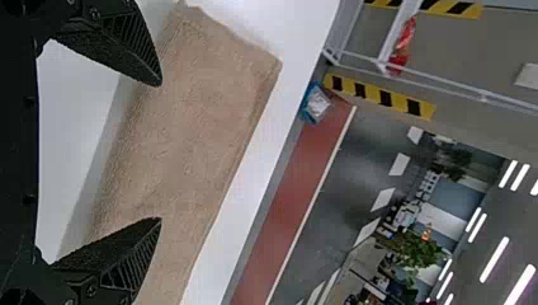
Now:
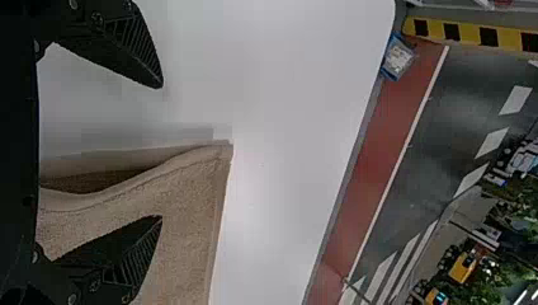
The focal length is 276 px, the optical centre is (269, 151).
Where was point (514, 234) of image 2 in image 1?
[398, 284]
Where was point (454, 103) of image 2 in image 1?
[357, 158]
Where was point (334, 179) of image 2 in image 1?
[274, 146]
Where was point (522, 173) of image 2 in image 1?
[403, 228]
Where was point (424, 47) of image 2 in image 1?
[338, 103]
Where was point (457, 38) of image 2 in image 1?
[363, 96]
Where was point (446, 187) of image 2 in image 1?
[346, 237]
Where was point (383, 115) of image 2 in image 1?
[301, 156]
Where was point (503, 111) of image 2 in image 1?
[391, 172]
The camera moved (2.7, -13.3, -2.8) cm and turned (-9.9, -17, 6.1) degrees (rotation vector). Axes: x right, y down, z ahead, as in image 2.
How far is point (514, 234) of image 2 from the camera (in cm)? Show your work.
Match in image 1: (398, 284)
Lens distortion: small
Without the rotation = (398, 284) rotated by (9.9, 17, -6.1) degrees = (517, 230)
Shift in y = 230 − 234 = -4 px, too small to triangulate
Estimated depth ≈ 732.4 cm
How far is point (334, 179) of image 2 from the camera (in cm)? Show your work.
Match in image 1: (274, 146)
Lens distortion: small
Without the rotation = (274, 146) rotated by (9.9, 17, -6.1) degrees = (357, 91)
Shift in y = 91 − 179 = -88 px
Pixels from centre = 91 − 151 = -60 px
Depth = (focal length × move down − pixels from centre × move ahead) / shift = (276 × (-13.3) − (-60) × (-2.8)) / (-88) = (-3670.8 − 168) / (-88) = -3838.8 / (-88) = 43.6 cm
